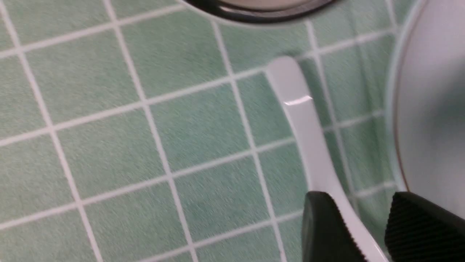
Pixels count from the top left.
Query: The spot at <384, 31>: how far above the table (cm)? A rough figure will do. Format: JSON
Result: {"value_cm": 0}
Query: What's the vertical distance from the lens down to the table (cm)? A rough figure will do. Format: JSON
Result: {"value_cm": 17}
